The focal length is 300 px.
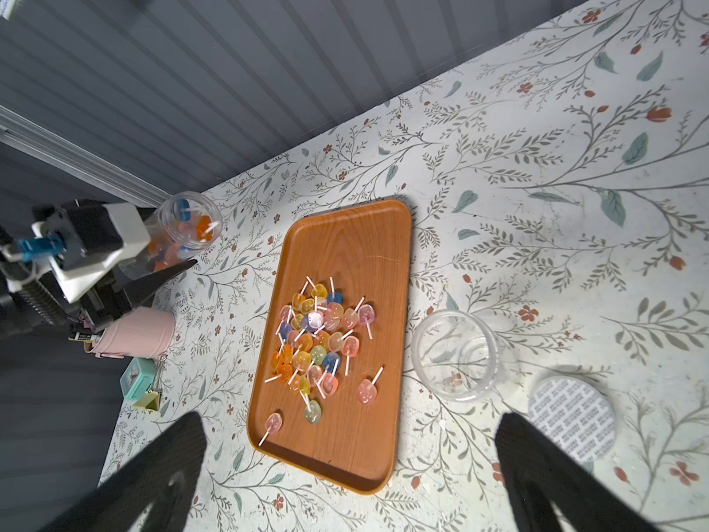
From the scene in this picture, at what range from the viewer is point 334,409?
348mm

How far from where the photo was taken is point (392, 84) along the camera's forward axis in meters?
0.447

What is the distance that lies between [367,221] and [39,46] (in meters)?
0.548

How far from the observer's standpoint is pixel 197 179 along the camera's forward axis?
0.709 meters

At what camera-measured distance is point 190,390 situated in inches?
20.38

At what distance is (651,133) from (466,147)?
0.160 m

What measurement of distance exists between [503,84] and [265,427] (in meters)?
0.494

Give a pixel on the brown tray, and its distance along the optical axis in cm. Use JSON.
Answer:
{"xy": [347, 240], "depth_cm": 41.5}

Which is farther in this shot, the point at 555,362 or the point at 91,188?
the point at 91,188

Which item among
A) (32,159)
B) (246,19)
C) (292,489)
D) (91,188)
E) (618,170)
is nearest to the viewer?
(618,170)

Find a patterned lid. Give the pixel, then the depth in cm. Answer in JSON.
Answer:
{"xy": [570, 417], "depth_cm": 22.4}

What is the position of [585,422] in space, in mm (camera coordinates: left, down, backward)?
(-169, 106, -219)

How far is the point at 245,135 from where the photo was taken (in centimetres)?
56.9

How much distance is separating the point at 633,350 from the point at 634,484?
0.273 feet

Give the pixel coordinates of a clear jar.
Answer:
(187, 222)

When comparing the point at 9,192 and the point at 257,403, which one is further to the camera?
the point at 9,192

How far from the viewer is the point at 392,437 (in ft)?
0.980

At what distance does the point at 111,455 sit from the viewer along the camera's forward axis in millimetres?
593

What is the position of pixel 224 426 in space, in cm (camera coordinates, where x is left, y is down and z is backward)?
(19.1, 22.1, -44.3)

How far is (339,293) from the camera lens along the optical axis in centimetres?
39.0
